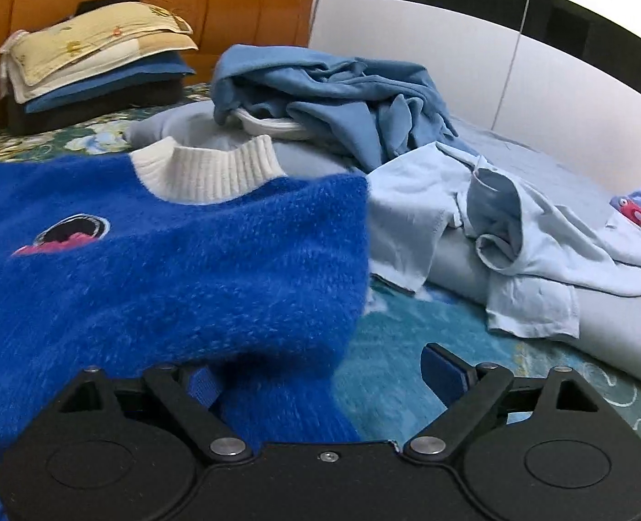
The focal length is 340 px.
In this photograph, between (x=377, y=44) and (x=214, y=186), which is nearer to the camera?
(x=214, y=186)

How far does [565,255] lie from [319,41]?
1733mm

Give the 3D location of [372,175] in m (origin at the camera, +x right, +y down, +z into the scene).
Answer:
(0.048, -0.078, 0.305)

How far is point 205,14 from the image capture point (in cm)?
85.0

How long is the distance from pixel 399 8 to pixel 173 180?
5.296 ft

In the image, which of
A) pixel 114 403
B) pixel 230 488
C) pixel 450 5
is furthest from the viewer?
pixel 450 5

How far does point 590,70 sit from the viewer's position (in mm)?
1001

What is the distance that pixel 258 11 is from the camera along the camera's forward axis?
3.391ft

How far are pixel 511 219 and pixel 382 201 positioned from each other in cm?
11.1

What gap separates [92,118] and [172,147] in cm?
43.0

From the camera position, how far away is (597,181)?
1185 mm

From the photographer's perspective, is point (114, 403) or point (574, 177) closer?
point (114, 403)

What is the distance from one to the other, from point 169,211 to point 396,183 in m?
0.21

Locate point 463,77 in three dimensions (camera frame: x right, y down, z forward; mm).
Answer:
(661, -859, 1331)

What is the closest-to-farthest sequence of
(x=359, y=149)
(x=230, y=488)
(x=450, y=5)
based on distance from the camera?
(x=230, y=488), (x=359, y=149), (x=450, y=5)

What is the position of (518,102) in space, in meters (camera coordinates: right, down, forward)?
(0.902, -0.732, 1.260)

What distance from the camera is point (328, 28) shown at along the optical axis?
1.49m

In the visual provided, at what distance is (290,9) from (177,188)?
52.12 inches

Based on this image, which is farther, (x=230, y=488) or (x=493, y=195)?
(x=493, y=195)

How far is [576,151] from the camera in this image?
1197 millimetres

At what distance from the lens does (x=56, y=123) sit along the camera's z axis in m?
0.49

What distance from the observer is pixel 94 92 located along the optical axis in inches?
20.16

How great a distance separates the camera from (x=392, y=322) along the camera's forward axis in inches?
9.32
